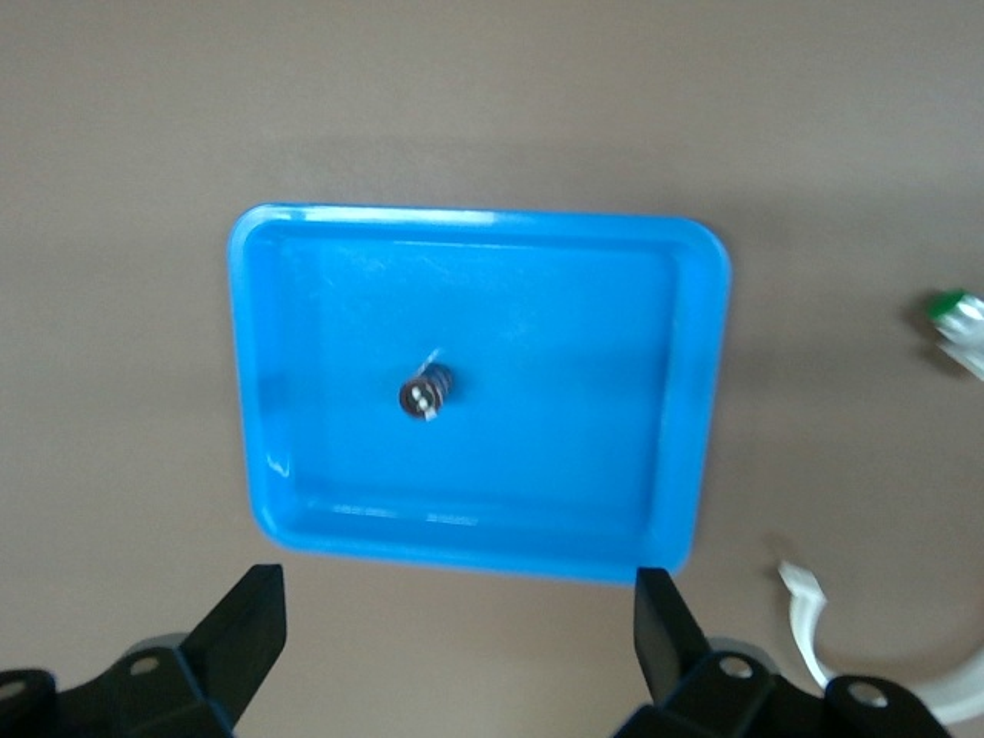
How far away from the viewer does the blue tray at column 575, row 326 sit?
About 41.9 cm.

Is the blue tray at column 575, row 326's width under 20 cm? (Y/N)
N.

